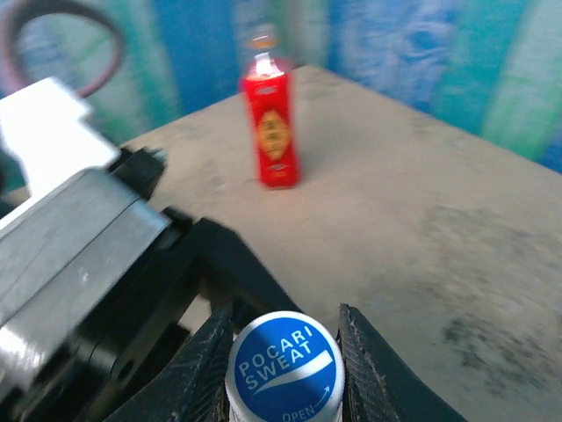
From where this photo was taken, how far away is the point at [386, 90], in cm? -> 68.7 cm.
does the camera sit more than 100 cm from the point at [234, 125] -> No.
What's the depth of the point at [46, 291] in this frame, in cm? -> 6.2 cm.
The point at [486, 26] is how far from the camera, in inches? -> 19.4 in.
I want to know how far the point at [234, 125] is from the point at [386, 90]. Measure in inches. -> 12.3 in.
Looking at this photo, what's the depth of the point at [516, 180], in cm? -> 48.4 cm.
